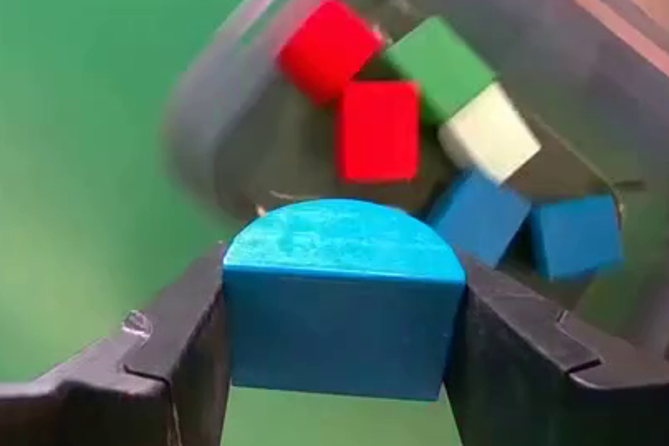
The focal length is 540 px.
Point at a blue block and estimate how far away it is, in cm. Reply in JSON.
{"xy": [340, 299], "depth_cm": 8.8}
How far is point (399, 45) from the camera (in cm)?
23.4
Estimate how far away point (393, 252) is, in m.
0.090
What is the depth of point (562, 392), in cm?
6.2
